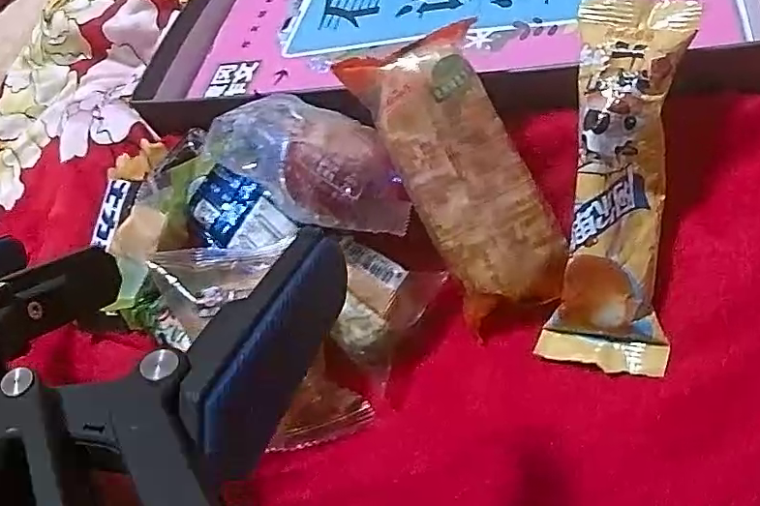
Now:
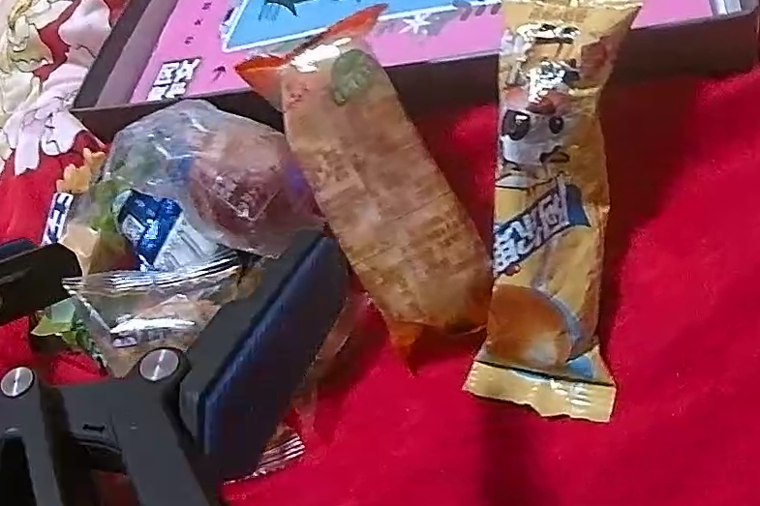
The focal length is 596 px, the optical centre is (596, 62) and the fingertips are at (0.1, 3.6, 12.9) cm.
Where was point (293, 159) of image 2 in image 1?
[389, 148]
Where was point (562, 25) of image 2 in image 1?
[633, 43]
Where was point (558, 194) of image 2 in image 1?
[627, 181]
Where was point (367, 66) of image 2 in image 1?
[465, 70]
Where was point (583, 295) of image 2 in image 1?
[645, 266]
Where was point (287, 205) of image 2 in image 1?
[376, 191]
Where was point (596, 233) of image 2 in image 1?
[655, 216]
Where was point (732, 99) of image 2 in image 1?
out of view
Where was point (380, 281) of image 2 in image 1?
[467, 255]
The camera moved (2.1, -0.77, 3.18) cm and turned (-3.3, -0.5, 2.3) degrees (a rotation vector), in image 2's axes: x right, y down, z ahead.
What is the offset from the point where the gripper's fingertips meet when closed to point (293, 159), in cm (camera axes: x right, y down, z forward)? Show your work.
Match in image 1: (389, 148)
Lens distortion: too large to triangulate
Depth by eye ~ 15.6 cm
Right of the camera ~ -8.8 cm
Down from the camera ~ 2.8 cm
From the fingertips = (right, down, depth) - fingertips = (-8.8, 2.8, 15.6) - (0.1, 3.6, 12.9) = (-8.9, -0.8, 2.7) cm
If I closed now, would that point be between the fingertips? no
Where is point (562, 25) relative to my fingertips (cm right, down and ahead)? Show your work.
Match in image 1: (633, 43)
Lens distortion: small
Without the rotation = (633, 43) rotated by (3.3, 0.5, -2.3) degrees = (637, 7)
Shift in x = 637 - 562 = 75 px
Pixels from centre = 637 - 596 = 41 px
Depth = (focal length * move right - pixels from centre * move ahead) / shift = (596 * 2.1 - 41 * 3.18) / 75 = (1251.6 - 130.38) / 75 = 1121.22 / 75 = 14.9 cm
Right of the camera = (x - centre x) * depth / focal length = (562 - 596) * 14.9 / 596 = -0.9 cm
Down from the camera = (y - centre y) * depth / focal length = (25 - 62) * 14.9 / 596 = -0.9 cm
From the fingertips = (right, down, depth) - fingertips = (-0.9, -0.9, 14.9) - (0.1, 3.6, 12.9) = (-1.0, -4.5, 2.0) cm
If I closed now, would that point be between the fingertips? no
